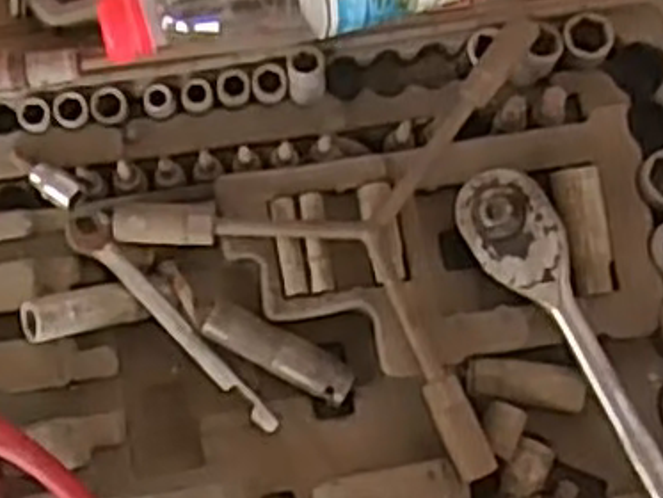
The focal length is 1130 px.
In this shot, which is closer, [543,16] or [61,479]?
[61,479]

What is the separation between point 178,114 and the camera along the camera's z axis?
22.96 inches

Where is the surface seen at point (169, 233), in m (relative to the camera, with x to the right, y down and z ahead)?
(-0.080, -0.007, 0.557)

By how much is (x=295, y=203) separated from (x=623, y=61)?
0.20 m

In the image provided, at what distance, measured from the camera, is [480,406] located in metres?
0.56

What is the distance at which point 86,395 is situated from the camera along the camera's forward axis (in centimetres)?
56.2

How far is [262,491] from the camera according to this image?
0.56 meters

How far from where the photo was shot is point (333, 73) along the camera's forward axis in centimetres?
59.8

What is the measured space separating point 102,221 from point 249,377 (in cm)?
10.8

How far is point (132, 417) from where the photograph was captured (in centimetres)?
57.3

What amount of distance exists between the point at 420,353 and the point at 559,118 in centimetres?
14.6

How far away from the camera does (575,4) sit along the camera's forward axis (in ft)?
1.96

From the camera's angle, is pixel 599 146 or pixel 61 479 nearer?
pixel 61 479

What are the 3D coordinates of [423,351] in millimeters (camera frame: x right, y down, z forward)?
(45, 49, 549)

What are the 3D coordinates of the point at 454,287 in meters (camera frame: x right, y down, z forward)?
(0.062, 0.019, 0.576)

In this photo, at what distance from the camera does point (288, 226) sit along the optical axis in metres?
0.57

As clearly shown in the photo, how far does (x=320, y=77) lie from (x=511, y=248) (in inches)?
5.14

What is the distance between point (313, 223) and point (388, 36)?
108 millimetres

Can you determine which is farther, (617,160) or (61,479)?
(617,160)

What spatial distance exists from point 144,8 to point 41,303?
0.486 ft

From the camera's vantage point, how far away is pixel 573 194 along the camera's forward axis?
56.6 cm
